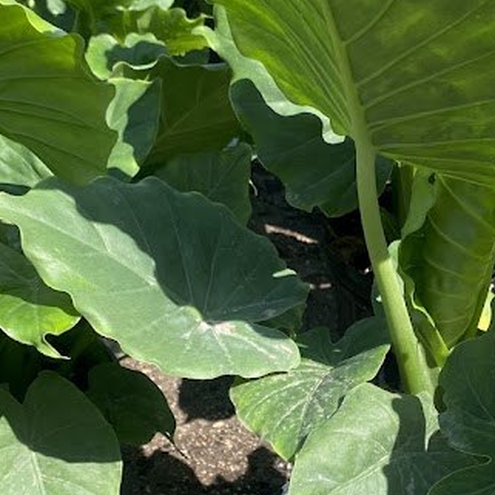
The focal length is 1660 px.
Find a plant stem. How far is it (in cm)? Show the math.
Location: (389, 276)
Opposite edges: (355, 134), (417, 393)
Size in pixels = √((417 - 355)² + (393 - 134)²) = 266 px
True size ≈ 22.9 cm
Depth = focal length × true size / size in pixels = 1660 × 22.9 / 266 = 142.9 cm
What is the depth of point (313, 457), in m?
1.333
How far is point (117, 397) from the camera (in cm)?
170.8
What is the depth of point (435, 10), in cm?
112.3
